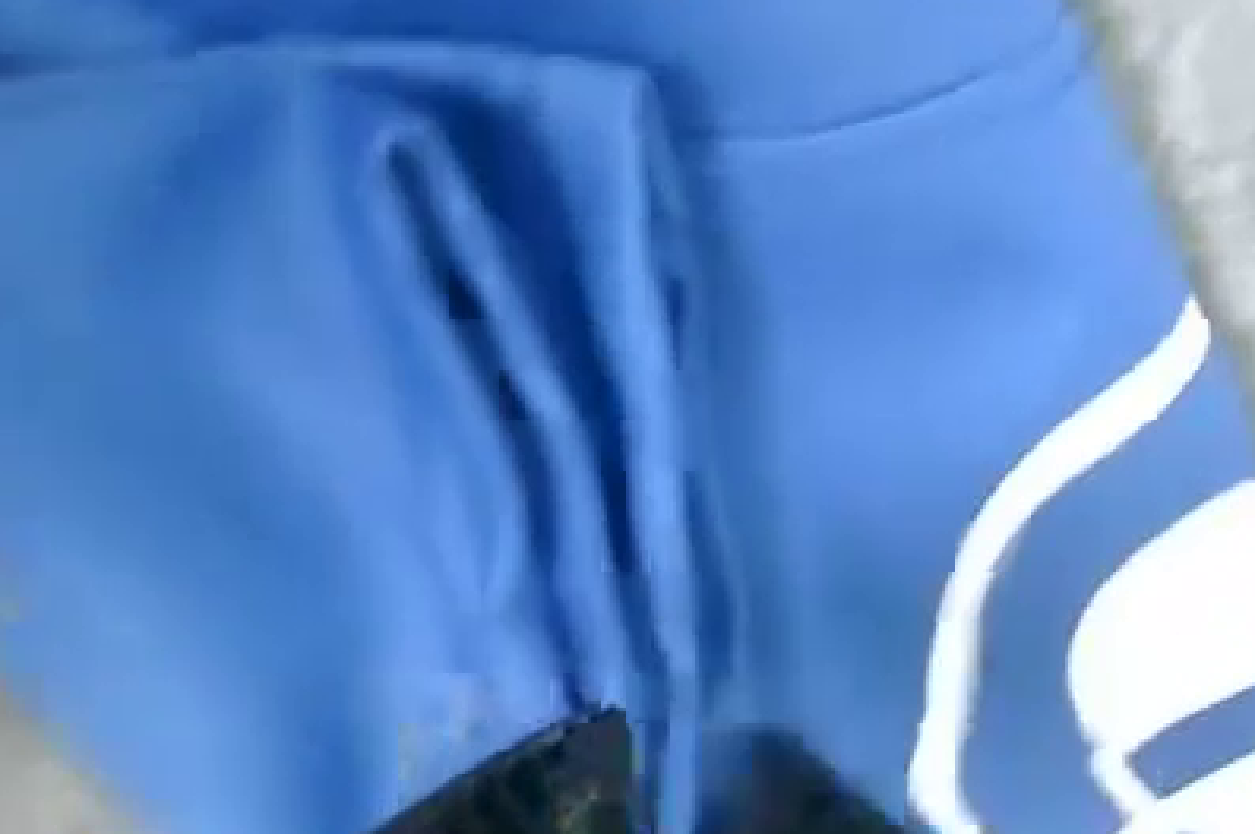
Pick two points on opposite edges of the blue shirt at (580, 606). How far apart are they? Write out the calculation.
Physical size: about 12.9 cm
Edges: (147, 796), (1210, 332)
Size in the image = sqrt((1210 - 147)^2 + (796 - 332)^2) = 1160 px
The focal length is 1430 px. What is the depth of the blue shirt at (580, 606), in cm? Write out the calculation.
Distance from the camera = focal length * physical size / size in the image = 1430 * 12.9 / 1160 = 15.9 cm
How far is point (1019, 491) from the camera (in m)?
0.155
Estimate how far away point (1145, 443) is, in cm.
15.5
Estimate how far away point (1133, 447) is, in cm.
15.5
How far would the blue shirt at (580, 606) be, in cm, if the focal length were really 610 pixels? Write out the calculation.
Distance from the camera = focal length * physical size / size in the image = 610 * 12.9 / 1160 = 6.8 cm
